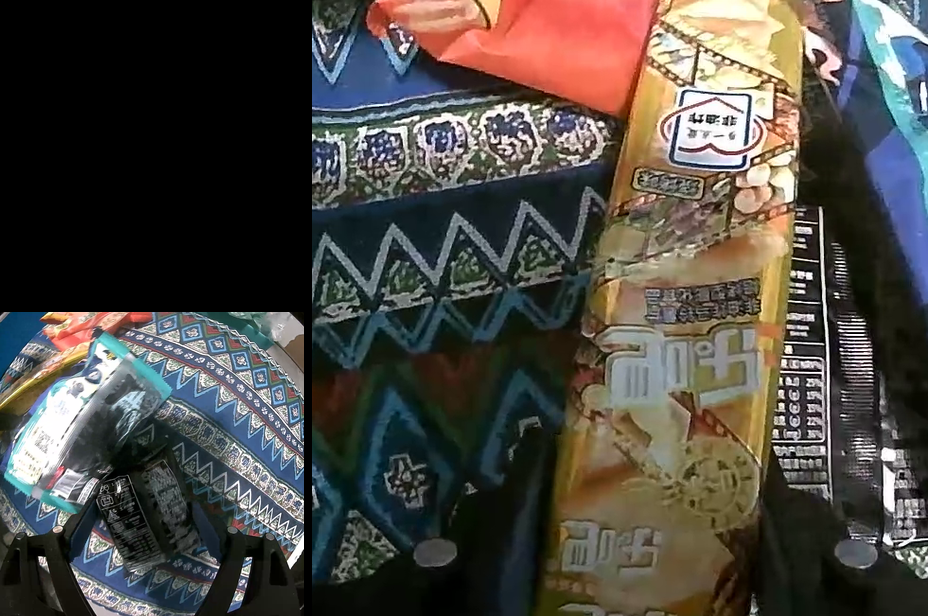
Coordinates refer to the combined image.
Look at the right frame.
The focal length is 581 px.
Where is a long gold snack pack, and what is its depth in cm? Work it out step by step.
Position in the image: (693, 338)
Edges: (572, 381), (773, 409)
Size in the image = sqrt((773 - 572)^2 + (409 - 381)^2) = 203 px
True size: about 3.7 cm
Depth = focal length * true size / size in the image = 581 * 3.7 / 203 = 10.6 cm
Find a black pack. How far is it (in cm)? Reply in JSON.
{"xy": [832, 374], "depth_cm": 13.2}
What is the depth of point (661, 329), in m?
0.107
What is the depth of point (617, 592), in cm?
8.9
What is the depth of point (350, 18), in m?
0.149
